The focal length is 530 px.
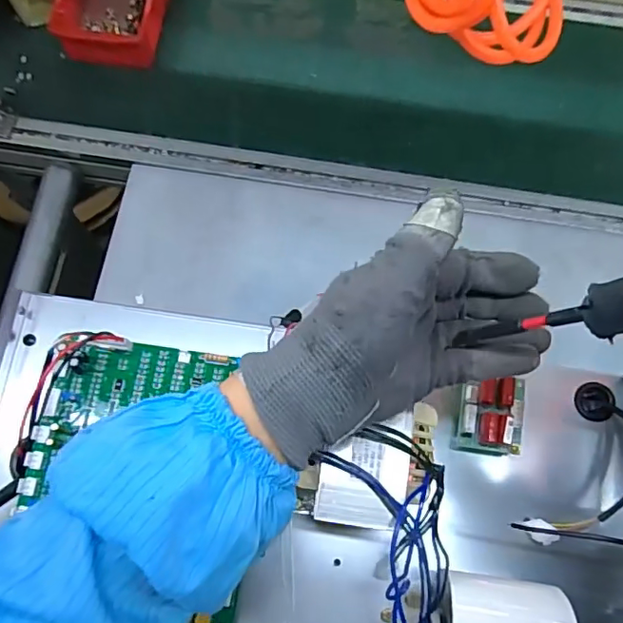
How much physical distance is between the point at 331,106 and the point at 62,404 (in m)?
0.599

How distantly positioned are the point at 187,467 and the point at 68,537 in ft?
0.198

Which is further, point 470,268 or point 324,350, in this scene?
point 470,268

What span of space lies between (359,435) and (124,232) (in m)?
0.518

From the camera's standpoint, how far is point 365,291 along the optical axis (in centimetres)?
23.0

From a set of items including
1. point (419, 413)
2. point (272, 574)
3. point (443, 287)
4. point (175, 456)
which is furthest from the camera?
point (272, 574)

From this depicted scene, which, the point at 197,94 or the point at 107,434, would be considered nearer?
the point at 107,434

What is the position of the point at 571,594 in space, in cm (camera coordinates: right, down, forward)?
(19.4, 21.1, 37.5)

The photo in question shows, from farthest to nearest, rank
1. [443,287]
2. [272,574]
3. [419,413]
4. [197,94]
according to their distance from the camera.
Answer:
1. [197,94]
2. [272,574]
3. [419,413]
4. [443,287]

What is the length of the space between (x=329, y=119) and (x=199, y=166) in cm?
20.2

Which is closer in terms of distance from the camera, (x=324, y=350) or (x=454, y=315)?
(x=324, y=350)

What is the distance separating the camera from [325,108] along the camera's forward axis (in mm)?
812

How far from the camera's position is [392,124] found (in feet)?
2.625

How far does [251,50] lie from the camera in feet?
2.727

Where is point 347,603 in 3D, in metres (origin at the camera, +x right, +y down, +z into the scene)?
(0.026, 0.206, 0.355)

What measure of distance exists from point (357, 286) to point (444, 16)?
0.736 feet

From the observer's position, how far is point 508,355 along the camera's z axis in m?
0.283

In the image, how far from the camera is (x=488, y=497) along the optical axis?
0.558 metres

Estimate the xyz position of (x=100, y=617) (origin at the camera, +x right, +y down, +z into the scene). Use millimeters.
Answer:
(-86, 125, 205)

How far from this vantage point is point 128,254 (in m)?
0.708

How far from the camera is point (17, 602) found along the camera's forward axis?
0.655 feet

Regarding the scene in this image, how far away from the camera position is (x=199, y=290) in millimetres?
713

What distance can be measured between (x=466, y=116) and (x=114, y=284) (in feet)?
1.720
